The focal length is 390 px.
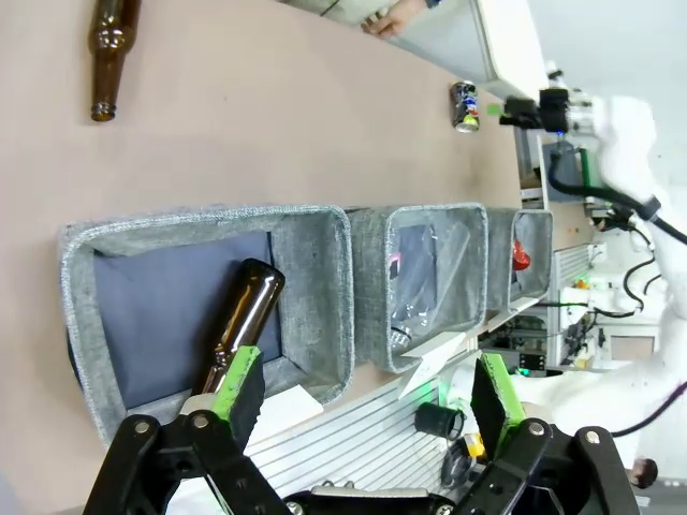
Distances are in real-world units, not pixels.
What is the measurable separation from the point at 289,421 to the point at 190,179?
0.285m

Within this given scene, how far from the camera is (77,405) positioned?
0.999 ft

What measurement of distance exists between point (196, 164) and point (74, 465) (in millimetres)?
349

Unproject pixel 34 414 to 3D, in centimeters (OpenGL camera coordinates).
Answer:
(-28.1, -14.0, -26.9)

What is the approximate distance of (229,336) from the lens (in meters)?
0.389

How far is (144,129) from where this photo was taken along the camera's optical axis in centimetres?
36.8

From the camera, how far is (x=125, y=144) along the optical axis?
1.167ft

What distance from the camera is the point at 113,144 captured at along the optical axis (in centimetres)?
34.7

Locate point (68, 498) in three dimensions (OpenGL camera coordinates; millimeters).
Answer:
(-267, -233, -273)

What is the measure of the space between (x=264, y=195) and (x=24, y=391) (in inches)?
13.83

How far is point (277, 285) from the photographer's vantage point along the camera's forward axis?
41.3 cm

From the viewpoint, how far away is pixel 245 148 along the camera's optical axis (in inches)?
17.69

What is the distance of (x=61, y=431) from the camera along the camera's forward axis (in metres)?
0.286

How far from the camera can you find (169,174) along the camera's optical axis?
0.388 metres

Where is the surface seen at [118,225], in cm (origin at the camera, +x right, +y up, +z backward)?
(-15.8, 2.9, -25.5)
